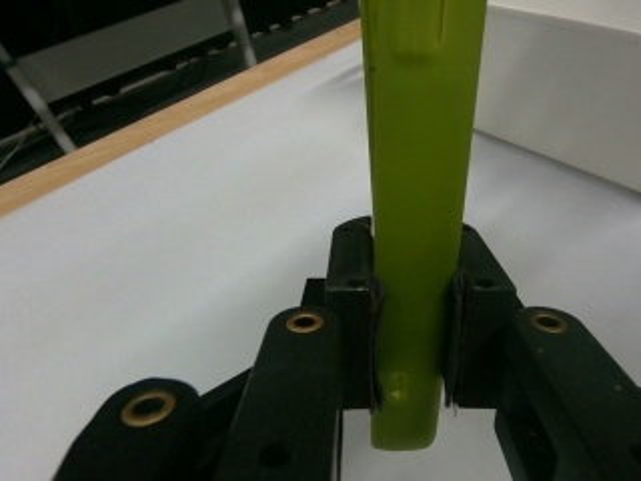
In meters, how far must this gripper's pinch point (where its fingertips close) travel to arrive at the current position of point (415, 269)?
0.030

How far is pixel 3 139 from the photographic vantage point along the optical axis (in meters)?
1.888

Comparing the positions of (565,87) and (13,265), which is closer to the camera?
(565,87)

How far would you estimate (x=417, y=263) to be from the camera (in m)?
0.082

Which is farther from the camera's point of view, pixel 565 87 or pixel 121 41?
pixel 121 41

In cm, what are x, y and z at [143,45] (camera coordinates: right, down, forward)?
(-61.6, -68.5, 158.2)

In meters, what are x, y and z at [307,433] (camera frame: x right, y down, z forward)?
(-0.001, 0.023, 0.052)

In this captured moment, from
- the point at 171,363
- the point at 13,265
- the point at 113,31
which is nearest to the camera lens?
the point at 171,363

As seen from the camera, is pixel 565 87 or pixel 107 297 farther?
pixel 107 297

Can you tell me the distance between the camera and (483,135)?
1.050 ft

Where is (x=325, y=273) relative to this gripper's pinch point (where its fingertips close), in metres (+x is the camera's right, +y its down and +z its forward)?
(-0.017, 0.012, 0.143)

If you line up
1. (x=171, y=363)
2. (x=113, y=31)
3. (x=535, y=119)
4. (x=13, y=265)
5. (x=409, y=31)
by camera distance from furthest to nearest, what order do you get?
1. (x=113, y=31)
2. (x=13, y=265)
3. (x=535, y=119)
4. (x=171, y=363)
5. (x=409, y=31)

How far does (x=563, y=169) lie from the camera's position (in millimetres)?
278

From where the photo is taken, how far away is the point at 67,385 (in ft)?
0.770

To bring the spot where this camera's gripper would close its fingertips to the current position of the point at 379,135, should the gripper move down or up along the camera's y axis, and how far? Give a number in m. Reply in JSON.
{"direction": "up", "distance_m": 0.026}

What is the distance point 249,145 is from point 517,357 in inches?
13.03

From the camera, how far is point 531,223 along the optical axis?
25.0 cm

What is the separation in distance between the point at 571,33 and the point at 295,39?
7.194 feet

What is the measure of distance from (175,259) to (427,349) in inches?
9.04

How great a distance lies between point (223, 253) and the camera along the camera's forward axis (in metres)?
0.283

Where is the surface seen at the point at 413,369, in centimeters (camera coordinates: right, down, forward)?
(2.0, 2.8, 9.1)

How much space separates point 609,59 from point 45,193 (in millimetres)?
442

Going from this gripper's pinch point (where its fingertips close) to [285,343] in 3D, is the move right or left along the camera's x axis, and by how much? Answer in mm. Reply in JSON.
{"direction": "left", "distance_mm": 26}

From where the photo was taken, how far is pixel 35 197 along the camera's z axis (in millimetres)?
408

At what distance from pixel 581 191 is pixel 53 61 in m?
1.648

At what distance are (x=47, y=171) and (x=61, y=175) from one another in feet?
0.080

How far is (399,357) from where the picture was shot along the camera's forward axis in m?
0.091
